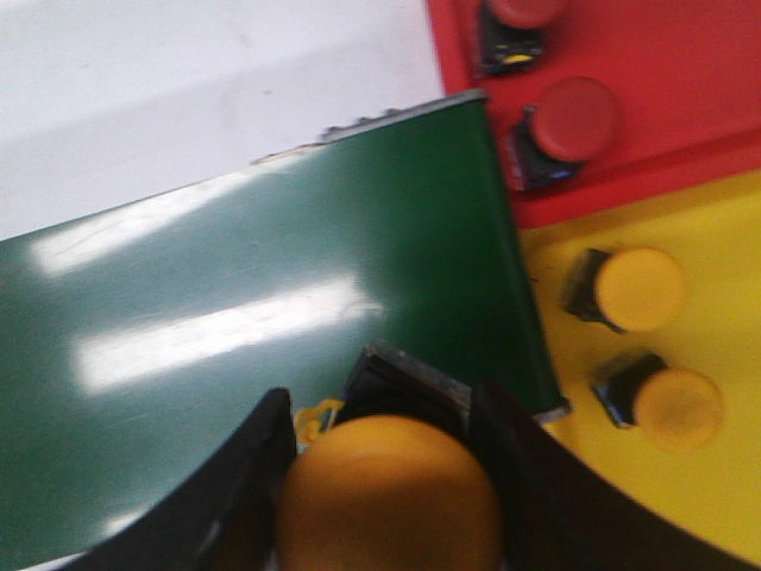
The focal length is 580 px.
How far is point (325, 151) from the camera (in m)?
0.270
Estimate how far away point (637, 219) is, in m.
0.331
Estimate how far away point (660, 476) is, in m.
0.327
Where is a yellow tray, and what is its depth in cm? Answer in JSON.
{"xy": [704, 488], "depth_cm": 32.7}
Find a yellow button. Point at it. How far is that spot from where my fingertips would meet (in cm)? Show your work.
Where the fingertips would meet: pixel (391, 432), depth ~ 11.7 cm
Yellow button: pixel (640, 290), depth ~ 25.5 cm
Ahead = object depth - fingertip depth = 25.5 - 11.7 = 13.8 cm
Right of the fingertips ~ 11.1 cm
Down from the fingertips ~ -2.4 cm
Distance = sqrt(ahead**2 + right**2 + down**2) = sqrt(13.8**2 + 11.1**2 + (-2.4)**2) = 17.9 cm
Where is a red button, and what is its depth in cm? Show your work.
Location: (577, 115)
Edge pixels: (532, 119), (620, 119)
Span in pixels = 620 - 532 = 88 px
True span ~ 3.8 cm
Distance from the camera = focal length * true span / span in pixels = 580 * 3.8 / 88 = 25.0 cm
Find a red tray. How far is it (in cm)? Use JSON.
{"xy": [680, 60], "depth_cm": 33.1}
